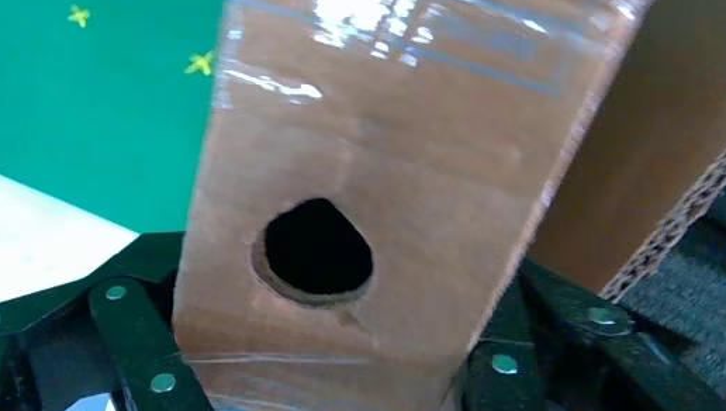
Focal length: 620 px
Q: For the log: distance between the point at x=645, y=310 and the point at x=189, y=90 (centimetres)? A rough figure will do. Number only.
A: 28
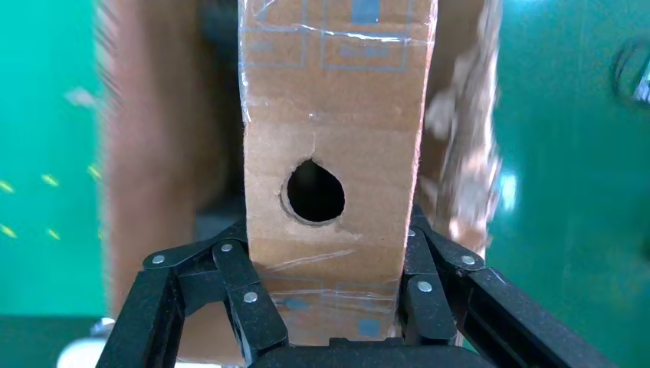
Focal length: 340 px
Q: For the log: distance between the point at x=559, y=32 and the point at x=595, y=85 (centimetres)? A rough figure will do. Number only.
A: 8
